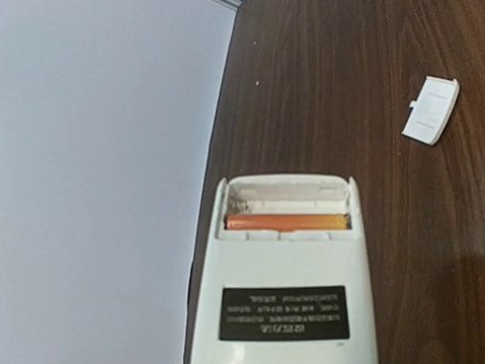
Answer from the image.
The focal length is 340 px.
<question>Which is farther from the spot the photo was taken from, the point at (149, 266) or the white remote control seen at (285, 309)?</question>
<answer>The point at (149, 266), I'd say.</answer>
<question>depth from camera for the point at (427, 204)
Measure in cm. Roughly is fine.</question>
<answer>20 centimeters, roughly.</answer>
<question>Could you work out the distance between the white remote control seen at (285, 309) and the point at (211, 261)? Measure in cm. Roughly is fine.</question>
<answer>Somewhere around 3 centimeters.</answer>
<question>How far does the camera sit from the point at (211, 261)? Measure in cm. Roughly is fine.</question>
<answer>Depth: 11 centimeters.</answer>
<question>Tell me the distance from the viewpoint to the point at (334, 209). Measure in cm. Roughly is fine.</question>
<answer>I'd say 12 centimeters.</answer>
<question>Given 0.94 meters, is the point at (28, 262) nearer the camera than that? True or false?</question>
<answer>true</answer>
